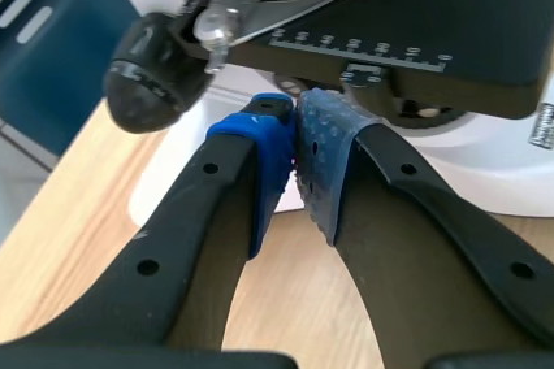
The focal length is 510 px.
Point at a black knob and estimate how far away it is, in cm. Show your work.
Position in the image: (155, 81)
Edge pixels: (121, 41), (179, 116)
Apparent size = sqrt((179 - 121)**2 + (116 - 41)**2) = 95 px
Real size ~ 5.0 cm
Distance from the camera = focal length * real size / apparent size = 510 * 5.0 / 95 = 26.8 cm
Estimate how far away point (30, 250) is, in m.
0.425
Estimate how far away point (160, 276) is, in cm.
6.8
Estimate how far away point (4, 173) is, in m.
1.229
